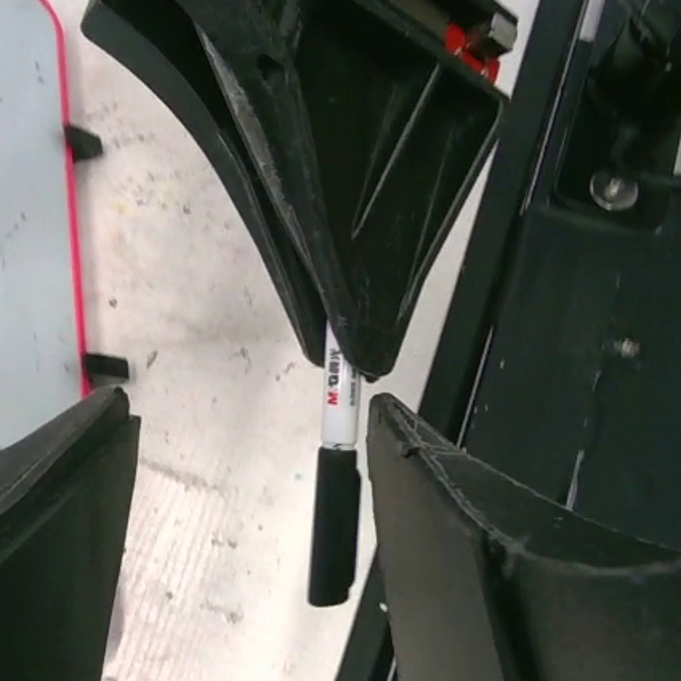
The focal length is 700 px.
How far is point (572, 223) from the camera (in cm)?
44.0
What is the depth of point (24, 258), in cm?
37.8
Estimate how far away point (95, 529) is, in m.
0.116
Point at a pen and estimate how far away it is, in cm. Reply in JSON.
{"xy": [337, 457], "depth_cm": 18.5}
